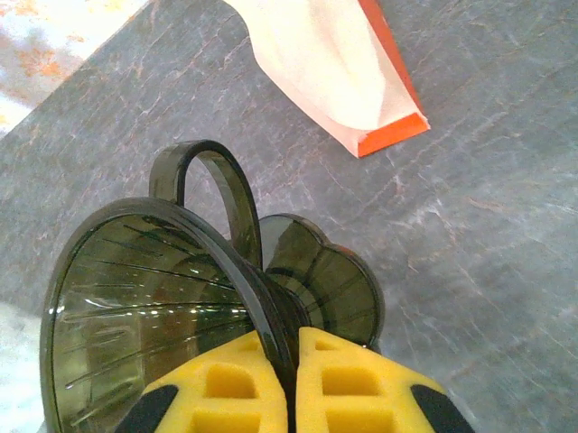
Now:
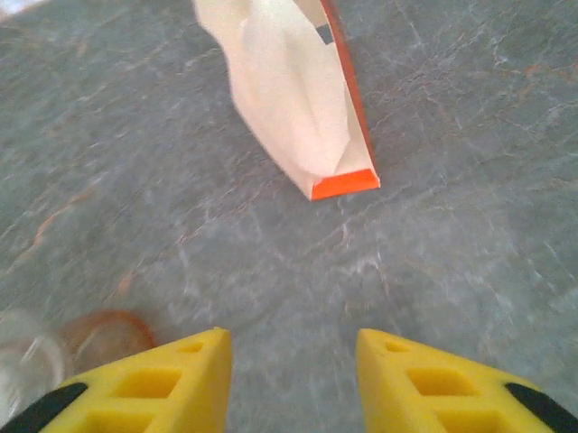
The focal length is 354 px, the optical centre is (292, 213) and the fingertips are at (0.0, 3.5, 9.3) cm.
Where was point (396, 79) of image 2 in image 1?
[434, 13]
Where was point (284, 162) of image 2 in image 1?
[324, 122]
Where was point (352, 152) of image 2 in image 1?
[393, 97]
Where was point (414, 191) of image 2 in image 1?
[470, 125]
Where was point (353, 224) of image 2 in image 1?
[406, 173]
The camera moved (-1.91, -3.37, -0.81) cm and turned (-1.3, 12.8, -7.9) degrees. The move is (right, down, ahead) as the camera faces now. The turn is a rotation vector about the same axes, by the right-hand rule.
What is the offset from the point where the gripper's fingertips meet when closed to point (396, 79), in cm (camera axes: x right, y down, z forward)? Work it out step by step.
Same point in image 1: (434, 13)
Lens distortion: small
With the camera's turn undone = (434, 13) rotated by (1.3, -12.8, 7.9) degrees = (374, 31)
Shift in y = 31 − 79 = -48 px
Pixels from centre = 31 − 213 = -182 px
Depth = (focal length × move down − pixels from centre × move ahead) ÷ shift = (354 × (-3.37) − (-182) × (-0.81)) ÷ (-48) = (-1192.98 − 147.42) ÷ (-48) = -1340.4 ÷ (-48) = 27.9 cm
Right of the camera = (x − centre x) × depth ÷ focal length = (396 − 292) × 27.9 ÷ 354 = 8.2 cm
Down from the camera = (y − centre y) × depth ÷ focal length = (79 − 213) × 27.9 ÷ 354 = -10.6 cm
From the fingertips = (right, down, depth) − fingertips = (8.2, -10.6, 27.9) − (0.0, 3.5, 9.3) = (8.2, -14.1, 18.6) cm
Between the fingers? no
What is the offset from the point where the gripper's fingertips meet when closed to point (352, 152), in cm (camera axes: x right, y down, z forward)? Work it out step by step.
Same point in image 1: (393, 97)
Lens distortion: small
With the camera's turn undone = (393, 97) rotated by (1.3, -12.8, 7.9) degrees = (327, 102)
Shift in y = 102 − 152 = -50 px
Pixels from centre = 102 − 213 = -111 px
Depth = (focal length × move down − pixels from centre × move ahead) ÷ shift = (354 × (-3.37) − (-111) × (-0.81)) ÷ (-50) = (-1192.98 − 89.91) ÷ (-50) = -1282.89 ÷ (-50) = 25.7 cm
Right of the camera = (x − centre x) × depth ÷ focal length = (352 − 292) × 25.7 ÷ 354 = 4.4 cm
Down from the camera = (y − centre y) × depth ÷ focal length = (152 − 213) × 25.7 ÷ 354 = -4.4 cm
From the fingertips = (right, down, depth) − fingertips = (4.4, -4.4, 25.7) − (0.0, 3.5, 9.3) = (4.4, -7.9, 16.4) cm
Between the fingers? no
